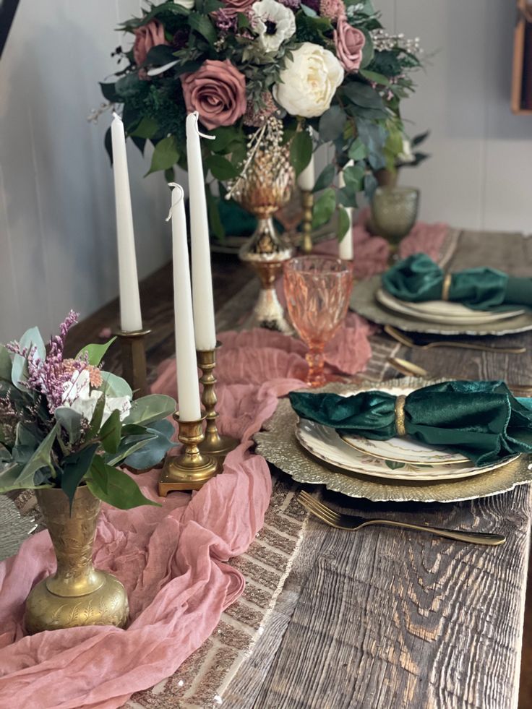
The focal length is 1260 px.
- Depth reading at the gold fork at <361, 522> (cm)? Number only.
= 119
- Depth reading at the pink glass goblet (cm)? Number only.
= 146
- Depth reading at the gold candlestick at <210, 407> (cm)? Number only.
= 128
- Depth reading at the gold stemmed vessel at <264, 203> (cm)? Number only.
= 161
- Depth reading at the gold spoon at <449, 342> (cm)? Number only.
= 162
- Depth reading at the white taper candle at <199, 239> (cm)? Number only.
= 121
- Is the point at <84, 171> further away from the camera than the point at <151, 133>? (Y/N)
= Y
